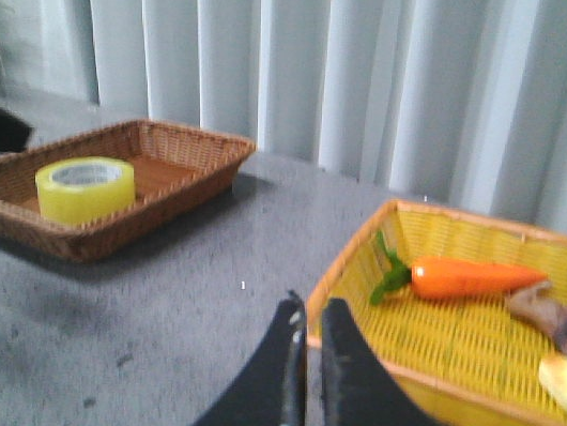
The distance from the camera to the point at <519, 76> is 67 centimeters.
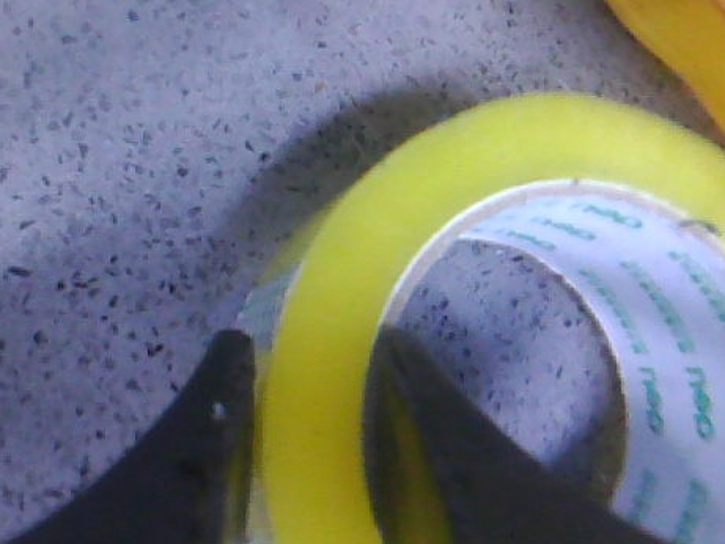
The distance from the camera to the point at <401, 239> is 11 centimeters.
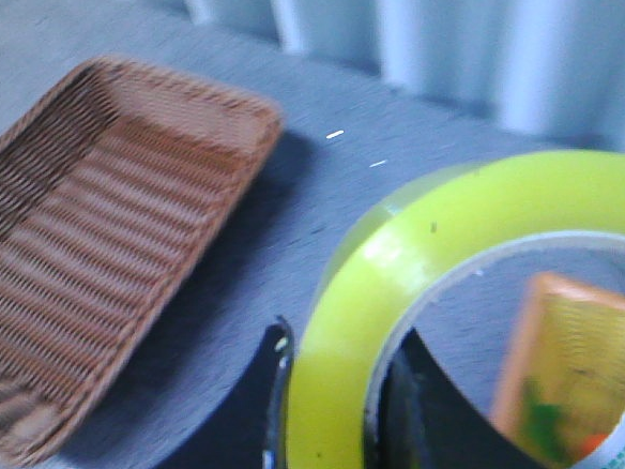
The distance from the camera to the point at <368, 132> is 52 centimeters.
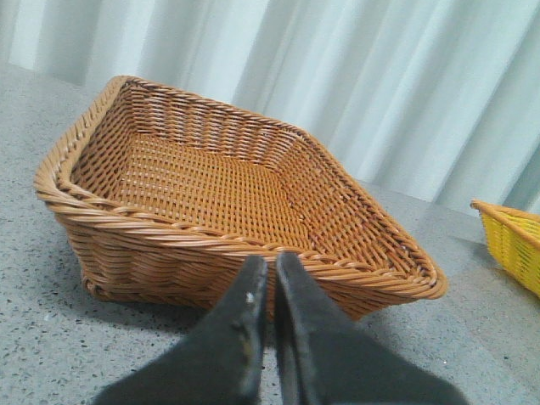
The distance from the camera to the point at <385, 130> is 71 centimeters.
